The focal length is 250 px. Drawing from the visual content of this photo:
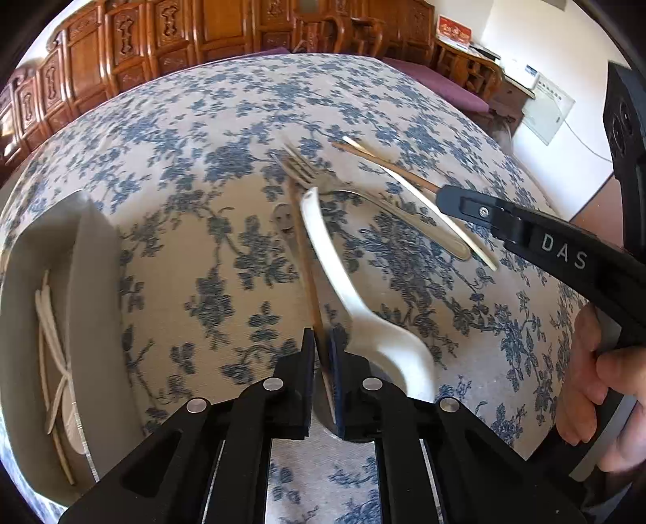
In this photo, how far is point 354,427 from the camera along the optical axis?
0.066 metres

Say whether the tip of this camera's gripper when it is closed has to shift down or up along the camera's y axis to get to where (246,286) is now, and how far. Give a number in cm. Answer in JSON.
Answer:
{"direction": "up", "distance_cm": 2.7}

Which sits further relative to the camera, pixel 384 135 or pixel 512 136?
pixel 512 136

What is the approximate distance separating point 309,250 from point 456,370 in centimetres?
12.7

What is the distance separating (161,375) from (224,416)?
0.261ft

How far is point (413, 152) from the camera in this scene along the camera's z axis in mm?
237

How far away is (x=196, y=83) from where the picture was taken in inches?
12.30

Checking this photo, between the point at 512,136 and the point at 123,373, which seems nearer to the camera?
the point at 123,373

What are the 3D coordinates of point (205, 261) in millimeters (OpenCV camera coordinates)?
(-78, -8, 153)

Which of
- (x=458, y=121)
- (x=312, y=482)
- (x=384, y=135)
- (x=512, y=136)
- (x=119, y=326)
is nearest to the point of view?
(x=312, y=482)

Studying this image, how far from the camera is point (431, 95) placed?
37.2cm

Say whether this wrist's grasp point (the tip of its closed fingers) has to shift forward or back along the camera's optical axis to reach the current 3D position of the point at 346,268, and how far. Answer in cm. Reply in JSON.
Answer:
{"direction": "forward", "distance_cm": 3.1}

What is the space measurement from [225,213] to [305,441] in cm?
16.1

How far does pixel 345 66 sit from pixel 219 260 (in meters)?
0.519

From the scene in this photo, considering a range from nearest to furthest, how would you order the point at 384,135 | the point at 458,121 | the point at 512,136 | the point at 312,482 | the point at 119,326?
the point at 312,482
the point at 119,326
the point at 384,135
the point at 458,121
the point at 512,136

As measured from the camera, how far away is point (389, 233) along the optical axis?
179 mm

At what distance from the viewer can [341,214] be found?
18.3 centimetres

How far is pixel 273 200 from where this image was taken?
0.599ft

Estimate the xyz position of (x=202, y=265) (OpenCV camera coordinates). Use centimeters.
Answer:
(-8.0, -0.6, 15.1)

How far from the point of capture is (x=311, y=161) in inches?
8.25

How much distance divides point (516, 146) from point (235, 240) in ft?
6.201

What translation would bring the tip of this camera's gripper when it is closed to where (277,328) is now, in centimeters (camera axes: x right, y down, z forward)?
(-2.6, -0.4, 0.8)

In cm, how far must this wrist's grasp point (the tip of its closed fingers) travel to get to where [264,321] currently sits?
3.6

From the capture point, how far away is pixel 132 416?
9.3 centimetres

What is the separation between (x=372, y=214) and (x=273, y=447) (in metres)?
0.172

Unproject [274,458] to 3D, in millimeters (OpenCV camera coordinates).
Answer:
(-26, 98, 103)
